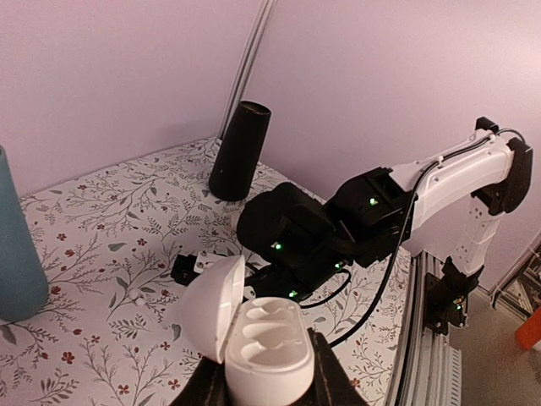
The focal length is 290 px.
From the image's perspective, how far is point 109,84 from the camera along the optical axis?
0.48 m

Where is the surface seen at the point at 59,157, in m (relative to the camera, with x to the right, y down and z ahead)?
(-0.409, -0.081, 0.461)

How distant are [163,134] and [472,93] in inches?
31.62

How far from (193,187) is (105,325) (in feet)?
1.26

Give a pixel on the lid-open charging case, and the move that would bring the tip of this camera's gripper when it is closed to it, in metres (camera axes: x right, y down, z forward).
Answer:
(256, 342), offset (-0.003, -0.013, -0.023)

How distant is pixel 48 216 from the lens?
0.41 meters

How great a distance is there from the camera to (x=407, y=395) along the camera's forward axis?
355 mm

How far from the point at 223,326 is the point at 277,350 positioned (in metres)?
0.02

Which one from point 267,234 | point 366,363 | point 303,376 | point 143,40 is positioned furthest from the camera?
point 143,40

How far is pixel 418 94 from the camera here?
24.92 inches

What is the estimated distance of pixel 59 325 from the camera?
0.28 metres

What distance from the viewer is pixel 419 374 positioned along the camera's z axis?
1.298ft

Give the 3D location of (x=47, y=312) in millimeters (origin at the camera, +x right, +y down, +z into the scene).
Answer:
(-293, 151, 286)

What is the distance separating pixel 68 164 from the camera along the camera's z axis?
1.606ft

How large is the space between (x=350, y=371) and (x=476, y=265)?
1.049 ft

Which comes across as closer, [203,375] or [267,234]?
[203,375]

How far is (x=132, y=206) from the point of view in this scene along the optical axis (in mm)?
518

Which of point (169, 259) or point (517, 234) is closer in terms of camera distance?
point (169, 259)
